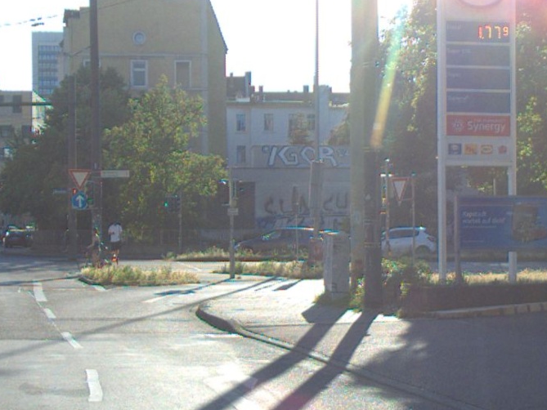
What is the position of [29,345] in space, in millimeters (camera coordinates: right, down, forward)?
(-3574, 1960, 19585)

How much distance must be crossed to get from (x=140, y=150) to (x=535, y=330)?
195 ft

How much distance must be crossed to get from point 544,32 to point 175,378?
67.8ft

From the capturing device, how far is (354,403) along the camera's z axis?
12592mm

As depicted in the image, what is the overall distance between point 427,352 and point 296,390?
350 cm

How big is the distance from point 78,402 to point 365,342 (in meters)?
6.74

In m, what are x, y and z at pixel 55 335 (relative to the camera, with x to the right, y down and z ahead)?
(-3.51, 2.00, 21.48)

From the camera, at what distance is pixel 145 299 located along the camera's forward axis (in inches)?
1269

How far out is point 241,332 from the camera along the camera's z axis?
2226 centimetres

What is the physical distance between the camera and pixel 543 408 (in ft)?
38.3

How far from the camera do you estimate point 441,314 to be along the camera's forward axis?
2111cm

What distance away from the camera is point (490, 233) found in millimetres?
22672

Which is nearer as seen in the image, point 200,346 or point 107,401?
point 107,401

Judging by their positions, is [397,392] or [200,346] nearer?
[397,392]

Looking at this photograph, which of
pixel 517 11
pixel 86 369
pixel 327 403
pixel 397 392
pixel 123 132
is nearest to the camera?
pixel 327 403

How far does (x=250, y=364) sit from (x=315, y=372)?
3.78ft

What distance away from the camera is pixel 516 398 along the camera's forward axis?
1251 cm

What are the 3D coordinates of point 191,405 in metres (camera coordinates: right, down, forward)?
(-0.76, 1.78, 12.29)

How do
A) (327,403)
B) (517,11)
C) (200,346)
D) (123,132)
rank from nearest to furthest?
(327,403) < (200,346) < (517,11) < (123,132)

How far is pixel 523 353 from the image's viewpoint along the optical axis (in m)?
15.8

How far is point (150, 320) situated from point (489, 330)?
8339mm

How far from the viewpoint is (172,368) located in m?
16.0
